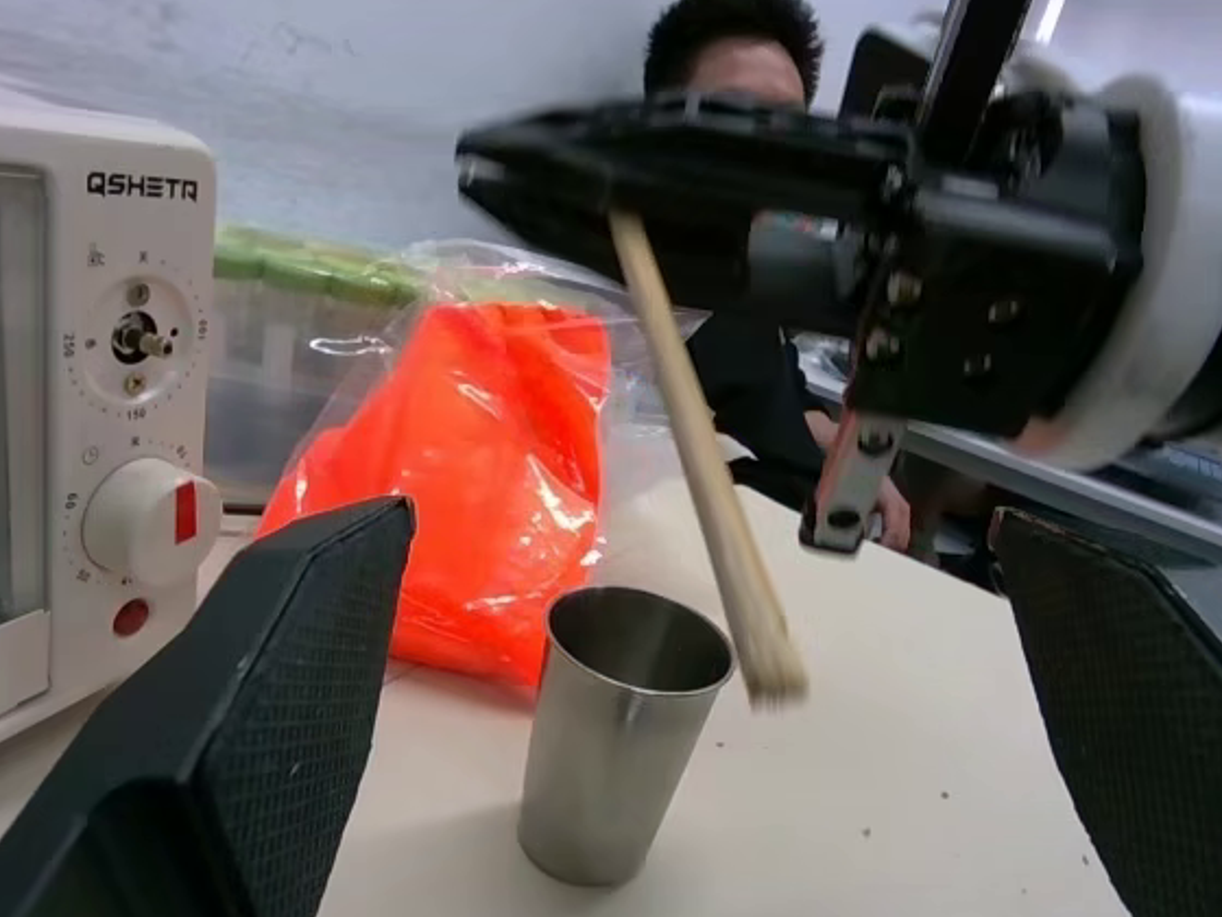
What's the actual width across the cup seen at 614,725 (mm)?
51 mm
Can you tell me which is farther away, the wooden skewer seen at 701,466 or the cup seen at 614,725?
The cup
Need to know how long the cup seen at 614,725 is before moving on. In mm, please.
97 mm
